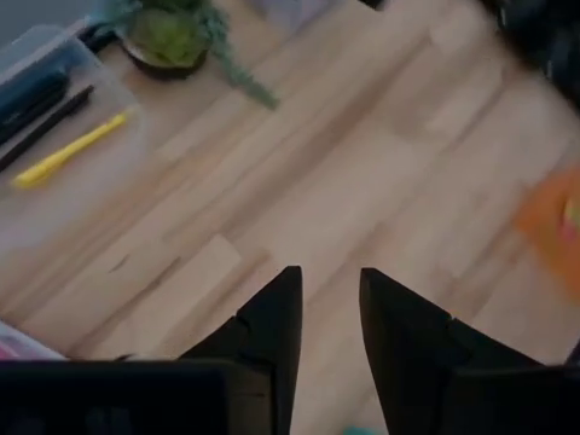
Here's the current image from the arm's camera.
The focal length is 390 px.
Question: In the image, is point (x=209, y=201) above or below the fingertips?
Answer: above

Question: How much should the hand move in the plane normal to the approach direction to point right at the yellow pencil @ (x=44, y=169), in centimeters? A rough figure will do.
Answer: left 28, down 3

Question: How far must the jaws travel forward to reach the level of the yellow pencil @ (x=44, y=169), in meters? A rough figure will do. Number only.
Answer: 0.31

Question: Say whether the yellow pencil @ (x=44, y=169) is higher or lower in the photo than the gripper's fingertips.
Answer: higher

